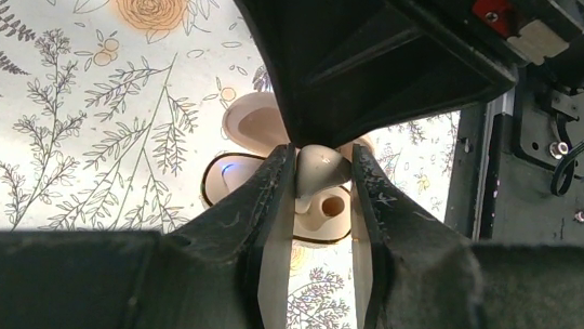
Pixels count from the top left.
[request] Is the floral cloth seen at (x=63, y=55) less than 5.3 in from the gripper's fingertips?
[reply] no
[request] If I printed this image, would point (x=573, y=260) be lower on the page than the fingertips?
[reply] yes
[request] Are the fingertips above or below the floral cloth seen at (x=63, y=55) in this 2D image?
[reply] below
